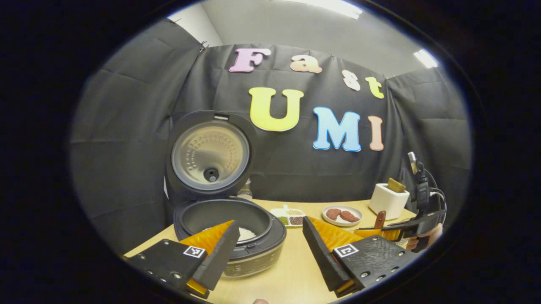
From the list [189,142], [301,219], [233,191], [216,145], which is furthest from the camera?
[301,219]

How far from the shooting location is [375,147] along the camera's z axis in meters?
0.863

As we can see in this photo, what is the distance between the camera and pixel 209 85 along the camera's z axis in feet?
2.568

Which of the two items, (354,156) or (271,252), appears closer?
(271,252)

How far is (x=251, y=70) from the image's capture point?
0.828 m

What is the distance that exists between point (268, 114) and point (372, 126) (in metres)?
0.847

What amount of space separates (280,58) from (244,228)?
1.280 metres

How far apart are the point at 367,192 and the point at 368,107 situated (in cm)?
81.4

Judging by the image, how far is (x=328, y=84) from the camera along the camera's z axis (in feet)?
2.746

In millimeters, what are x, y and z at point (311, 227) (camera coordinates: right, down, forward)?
(40, 82, 111)

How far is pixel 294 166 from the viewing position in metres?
0.833

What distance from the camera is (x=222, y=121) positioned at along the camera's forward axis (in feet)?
0.998

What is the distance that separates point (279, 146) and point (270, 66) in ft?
2.411

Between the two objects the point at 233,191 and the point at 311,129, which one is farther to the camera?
the point at 311,129

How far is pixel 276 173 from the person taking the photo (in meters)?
0.822

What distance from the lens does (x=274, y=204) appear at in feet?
2.309

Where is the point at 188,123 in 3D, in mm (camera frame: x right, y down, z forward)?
(-181, -79, 249)

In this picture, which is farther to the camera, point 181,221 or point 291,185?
point 291,185

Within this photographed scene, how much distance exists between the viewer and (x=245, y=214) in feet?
1.194

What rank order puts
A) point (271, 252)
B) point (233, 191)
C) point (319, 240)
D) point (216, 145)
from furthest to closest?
point (233, 191)
point (216, 145)
point (271, 252)
point (319, 240)

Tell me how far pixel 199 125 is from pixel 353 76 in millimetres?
1292

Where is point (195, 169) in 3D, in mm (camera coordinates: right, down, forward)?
(-209, 46, 328)

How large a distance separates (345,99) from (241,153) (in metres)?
0.932
